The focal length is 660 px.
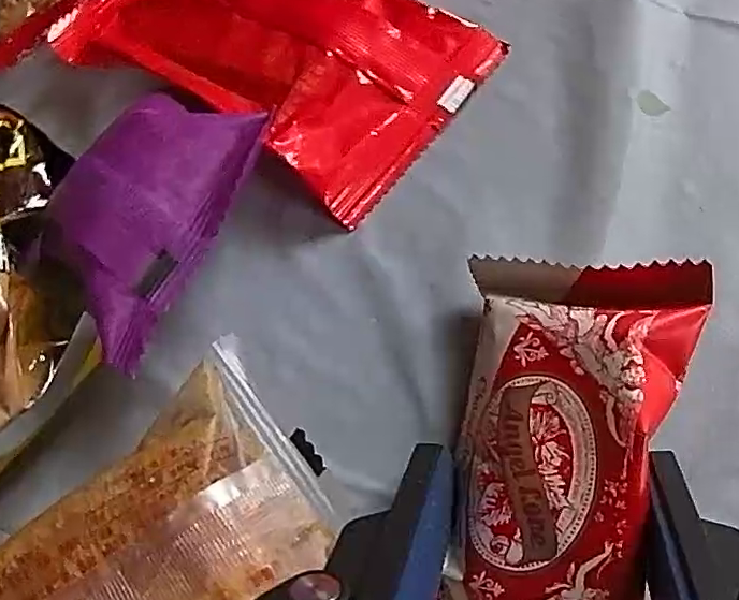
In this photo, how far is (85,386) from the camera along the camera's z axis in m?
0.145

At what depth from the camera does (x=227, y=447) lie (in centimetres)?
12.2

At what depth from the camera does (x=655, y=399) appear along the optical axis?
0.338ft

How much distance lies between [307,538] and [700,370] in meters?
0.084

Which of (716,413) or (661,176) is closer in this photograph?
(716,413)

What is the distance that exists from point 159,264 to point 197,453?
0.116 ft

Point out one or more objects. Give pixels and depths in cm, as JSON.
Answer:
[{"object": "orange wafer pack", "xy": [140, 543], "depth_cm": 10.9}, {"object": "red foil cake packet", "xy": [559, 511], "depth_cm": 10.1}, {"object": "purple packet", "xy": [150, 210], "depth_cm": 12.2}, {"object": "large red wrapper", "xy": [290, 60], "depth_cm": 15.1}]

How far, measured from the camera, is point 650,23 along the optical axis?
15.3 centimetres

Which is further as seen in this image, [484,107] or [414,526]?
[484,107]

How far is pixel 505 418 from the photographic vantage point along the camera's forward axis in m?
0.112

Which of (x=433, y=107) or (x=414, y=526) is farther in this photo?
(x=433, y=107)

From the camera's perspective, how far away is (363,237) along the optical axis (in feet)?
0.477

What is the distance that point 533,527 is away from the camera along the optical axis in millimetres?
103

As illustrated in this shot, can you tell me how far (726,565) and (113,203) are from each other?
4.79 inches

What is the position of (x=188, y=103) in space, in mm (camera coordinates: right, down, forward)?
(-46, -46, 152)

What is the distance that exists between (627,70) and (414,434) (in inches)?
4.03

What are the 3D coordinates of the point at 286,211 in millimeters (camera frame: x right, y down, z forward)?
(-20, -20, 151)

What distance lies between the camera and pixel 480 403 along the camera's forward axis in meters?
0.117
